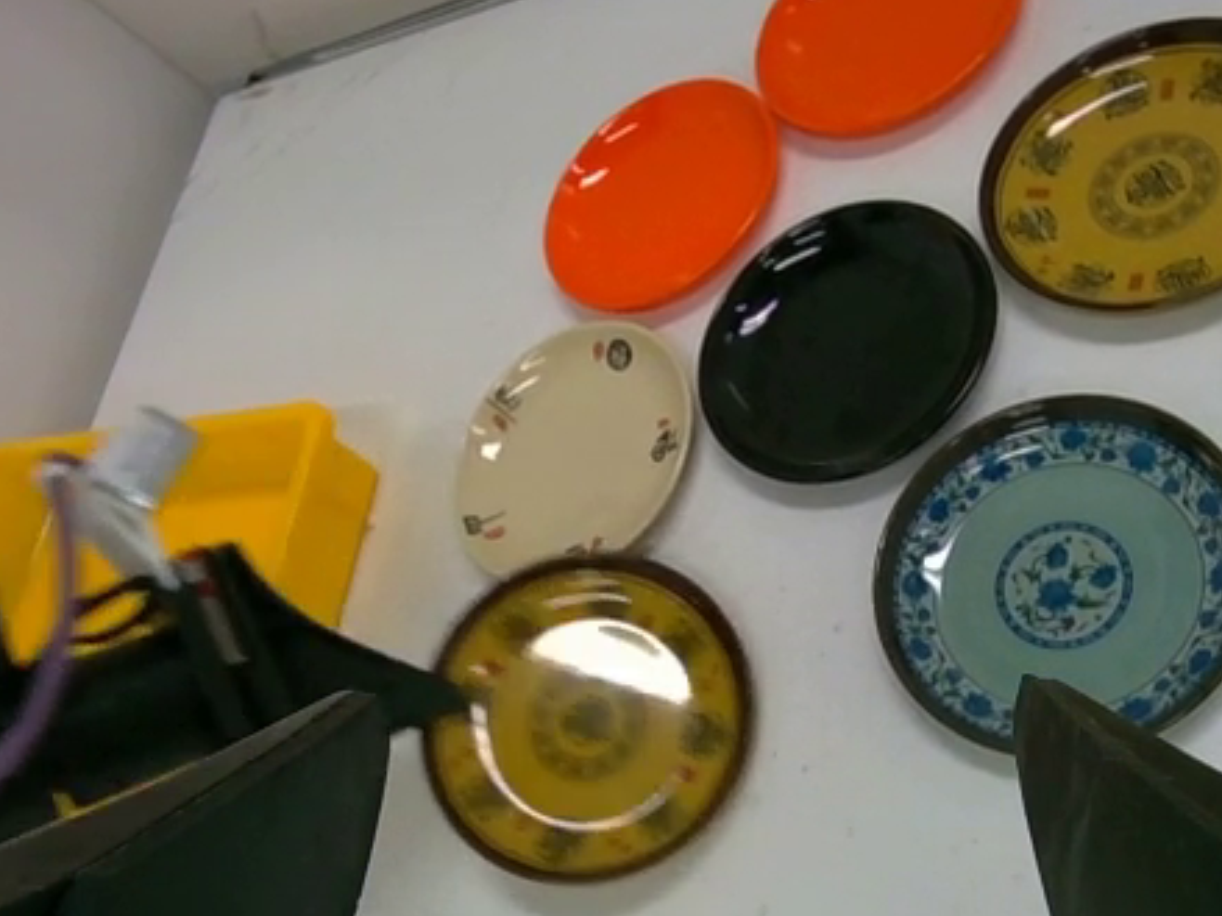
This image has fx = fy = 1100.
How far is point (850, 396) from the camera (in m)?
0.514
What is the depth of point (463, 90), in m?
0.764
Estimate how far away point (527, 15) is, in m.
0.761
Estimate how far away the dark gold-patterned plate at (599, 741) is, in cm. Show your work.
Actual size ~ 14.8 cm
Edge pixels: (587, 558), (587, 878)
Size in the image = 878 - 558 = 320 px
Depth = focal length * actual size / size in the image = 1100 * 14.8 / 320 = 50.9 cm
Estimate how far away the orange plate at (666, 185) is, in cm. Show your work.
Actual size ~ 14.9 cm
Edge pixels: (565, 290), (756, 99)
Size in the image = sqrt((756 - 565)**2 + (290 - 99)**2) = 270 px
Depth = focal length * actual size / size in the image = 1100 * 14.9 / 270 = 60.7 cm
